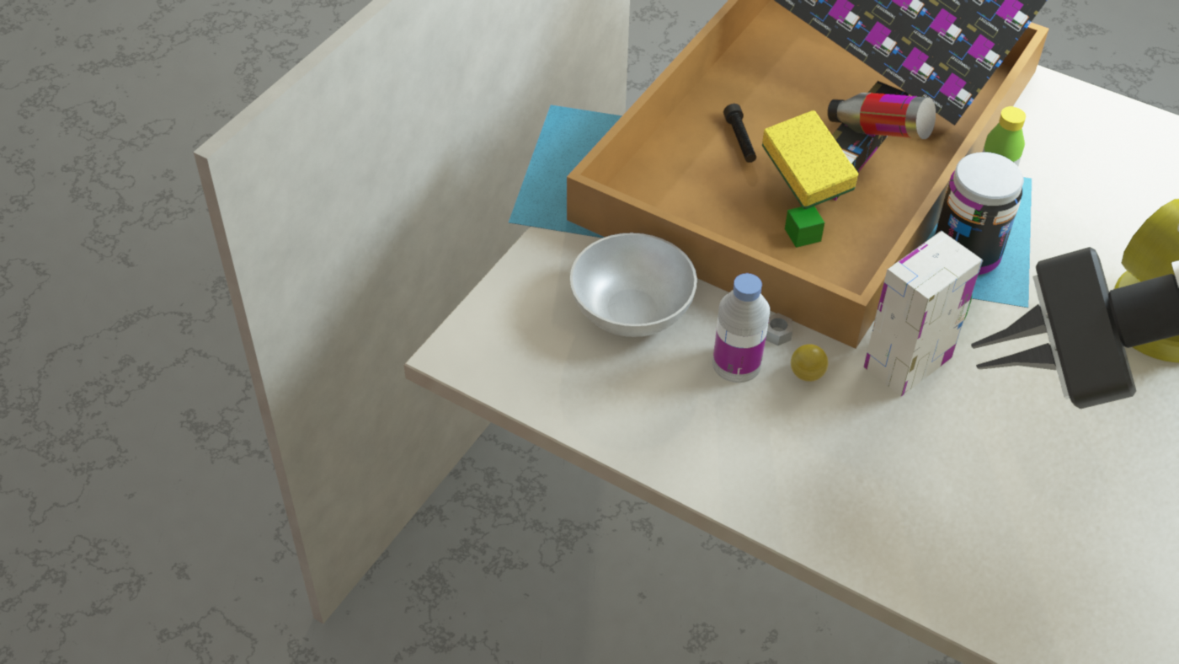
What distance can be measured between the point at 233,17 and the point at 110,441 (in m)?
1.229

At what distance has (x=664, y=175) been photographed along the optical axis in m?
1.899

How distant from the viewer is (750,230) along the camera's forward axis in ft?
6.023

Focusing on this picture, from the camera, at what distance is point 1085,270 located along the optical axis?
1427mm

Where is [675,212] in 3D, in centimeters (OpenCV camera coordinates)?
(10.9, -15.1, 185.5)

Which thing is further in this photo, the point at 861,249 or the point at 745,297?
the point at 861,249

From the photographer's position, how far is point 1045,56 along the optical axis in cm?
335.6

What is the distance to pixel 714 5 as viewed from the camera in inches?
136.49

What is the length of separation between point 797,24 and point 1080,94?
1.331 ft

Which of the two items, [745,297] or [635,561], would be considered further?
[635,561]

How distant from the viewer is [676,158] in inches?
75.62

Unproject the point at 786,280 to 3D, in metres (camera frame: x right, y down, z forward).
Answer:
(0.230, -0.060, 1.700)

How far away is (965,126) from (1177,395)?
486 mm

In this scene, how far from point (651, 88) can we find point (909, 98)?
1.077ft

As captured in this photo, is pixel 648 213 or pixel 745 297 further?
pixel 648 213

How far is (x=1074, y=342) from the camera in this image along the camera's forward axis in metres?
1.417

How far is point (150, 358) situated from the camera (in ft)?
8.980

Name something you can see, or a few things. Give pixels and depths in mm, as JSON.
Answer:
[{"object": "box", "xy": [921, 313], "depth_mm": 1563}, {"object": "bottle", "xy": [885, 115], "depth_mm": 1836}]
